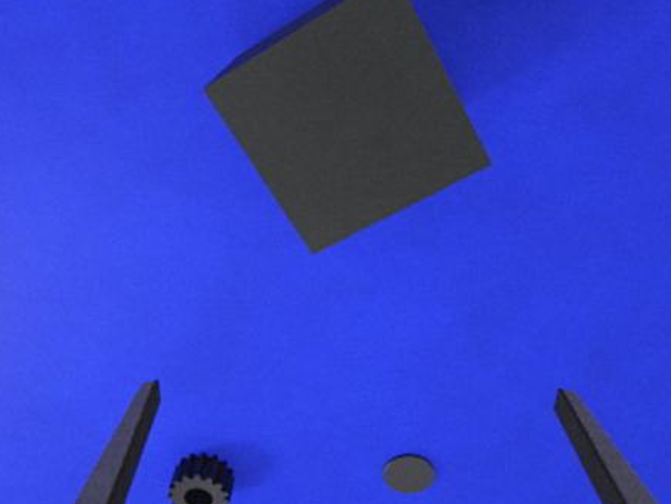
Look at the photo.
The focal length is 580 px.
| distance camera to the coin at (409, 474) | 25.7 centimeters |
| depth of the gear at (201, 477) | 24.7 centimeters |
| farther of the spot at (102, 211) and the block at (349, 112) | the spot at (102, 211) |
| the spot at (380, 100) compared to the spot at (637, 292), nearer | the spot at (380, 100) |
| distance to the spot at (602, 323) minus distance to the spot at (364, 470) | -3.8 centimeters |
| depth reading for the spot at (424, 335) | 22.6 centimeters |
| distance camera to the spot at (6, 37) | 17.5 centimeters |
